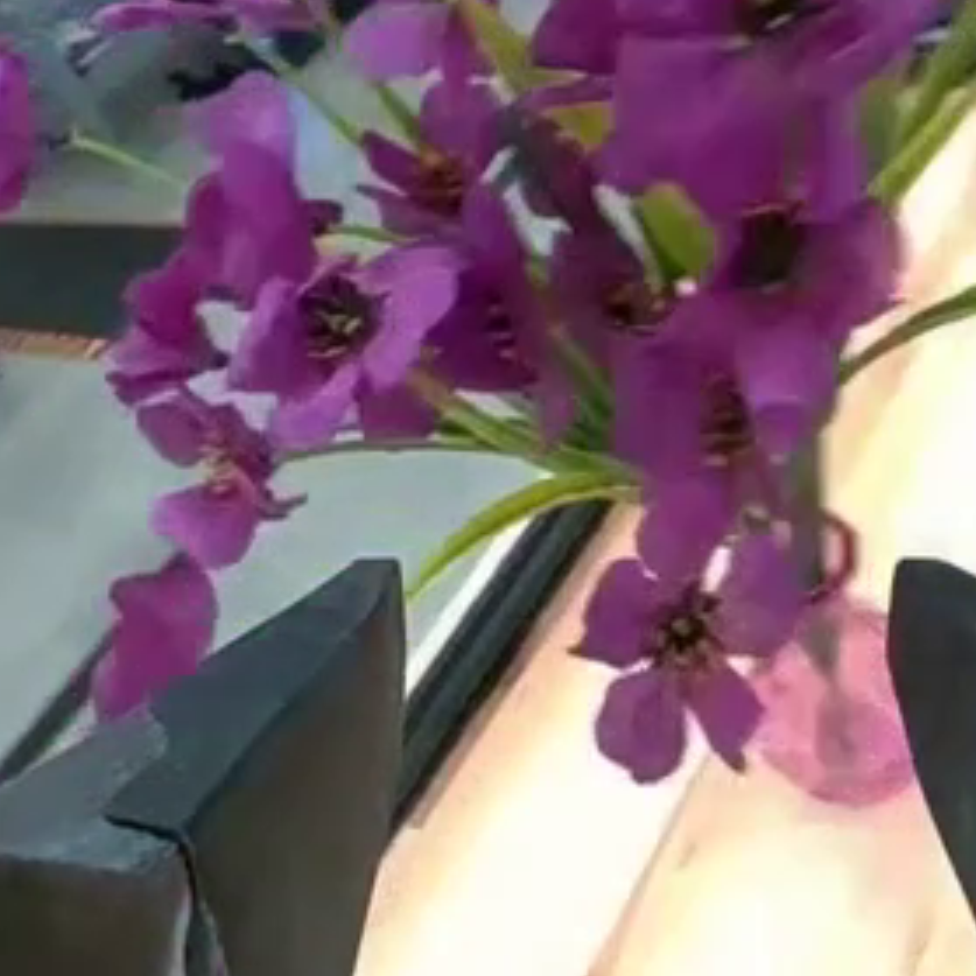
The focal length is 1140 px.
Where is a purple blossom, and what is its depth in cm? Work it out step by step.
Location: (676, 631)
Edges: (588, 616), (739, 672)
Span in pixels = √((739 − 588)² + (672 − 616)²) = 161 px
True span ≈ 2.1 cm
Depth = focal length × true span ÷ span in pixels = 1140 × 2.1 ÷ 161 = 14.9 cm
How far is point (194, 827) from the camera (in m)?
0.060
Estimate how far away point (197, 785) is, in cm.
6.4
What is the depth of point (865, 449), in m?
0.485
